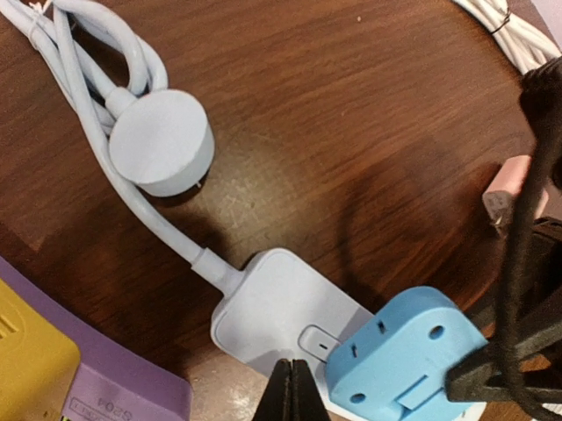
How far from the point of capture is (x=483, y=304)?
10.4 centimetres

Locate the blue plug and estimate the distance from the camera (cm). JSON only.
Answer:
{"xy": [409, 352], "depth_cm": 8.5}

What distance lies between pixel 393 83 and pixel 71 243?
7.43 inches

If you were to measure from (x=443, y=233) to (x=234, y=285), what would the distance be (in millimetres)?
122

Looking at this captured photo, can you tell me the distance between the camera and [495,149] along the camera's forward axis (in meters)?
0.175

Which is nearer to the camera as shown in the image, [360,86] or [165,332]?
[165,332]

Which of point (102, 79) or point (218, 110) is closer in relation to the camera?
point (102, 79)

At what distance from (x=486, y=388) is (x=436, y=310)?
4.6cm

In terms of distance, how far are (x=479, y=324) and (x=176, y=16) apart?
0.209 meters

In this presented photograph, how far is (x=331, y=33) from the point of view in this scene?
0.477 ft

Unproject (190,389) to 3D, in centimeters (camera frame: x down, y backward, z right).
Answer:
(7.9, -11.6, -4.5)

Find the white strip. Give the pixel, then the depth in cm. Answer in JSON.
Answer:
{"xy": [273, 303], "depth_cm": 10.1}

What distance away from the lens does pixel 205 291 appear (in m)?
0.123

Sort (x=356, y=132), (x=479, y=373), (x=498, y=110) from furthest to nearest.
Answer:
(x=498, y=110), (x=356, y=132), (x=479, y=373)

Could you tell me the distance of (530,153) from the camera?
189 millimetres

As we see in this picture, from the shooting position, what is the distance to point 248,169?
0.130 meters

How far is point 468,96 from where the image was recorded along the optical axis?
0.561 ft

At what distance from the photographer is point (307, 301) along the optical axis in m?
0.105

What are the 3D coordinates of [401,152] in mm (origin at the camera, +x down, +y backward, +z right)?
(-37, -152, 62)
